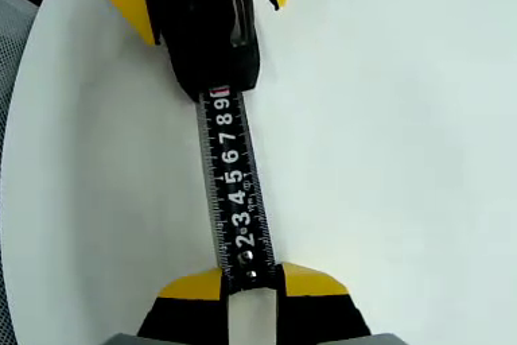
Operator: The black tape measure at (241, 232) less wide than 40 mm? Yes or no?
Robot: yes
Operator: Depth reading at the black tape measure at (241, 232), in millimetres? Roughly is fine.
Robot: 120
